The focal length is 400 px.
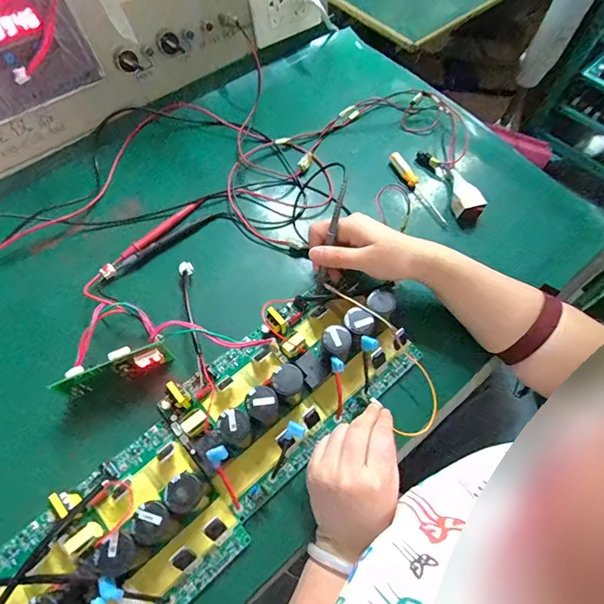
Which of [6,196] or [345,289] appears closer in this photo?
[345,289]

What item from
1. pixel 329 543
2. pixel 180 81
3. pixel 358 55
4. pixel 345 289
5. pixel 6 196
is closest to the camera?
pixel 329 543

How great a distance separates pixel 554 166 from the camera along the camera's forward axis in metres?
1.254

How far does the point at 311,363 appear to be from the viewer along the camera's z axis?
406 millimetres

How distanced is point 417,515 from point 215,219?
1.280ft

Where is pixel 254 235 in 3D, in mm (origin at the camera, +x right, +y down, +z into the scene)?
(-60, -83, 500)

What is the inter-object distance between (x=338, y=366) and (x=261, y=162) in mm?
317

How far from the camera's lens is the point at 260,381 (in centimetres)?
41.7

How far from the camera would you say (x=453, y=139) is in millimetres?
556

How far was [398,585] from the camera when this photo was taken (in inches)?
10.41

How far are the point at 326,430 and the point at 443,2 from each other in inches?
30.91

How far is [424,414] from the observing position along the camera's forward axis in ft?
1.359

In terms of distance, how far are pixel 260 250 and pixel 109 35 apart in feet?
1.020

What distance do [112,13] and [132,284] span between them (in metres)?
0.318

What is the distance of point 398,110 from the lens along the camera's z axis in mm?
561

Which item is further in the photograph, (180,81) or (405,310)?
(180,81)

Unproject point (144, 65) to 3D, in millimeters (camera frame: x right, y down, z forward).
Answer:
(-204, -306, 521)

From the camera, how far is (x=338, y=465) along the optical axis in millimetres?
331

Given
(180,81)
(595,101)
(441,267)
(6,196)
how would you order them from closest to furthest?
(441,267) → (6,196) → (180,81) → (595,101)

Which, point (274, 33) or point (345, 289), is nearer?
point (345, 289)

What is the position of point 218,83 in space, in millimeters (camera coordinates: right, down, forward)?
(-119, -312, 575)

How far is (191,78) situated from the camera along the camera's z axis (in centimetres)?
55.8

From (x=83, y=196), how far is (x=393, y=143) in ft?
1.377
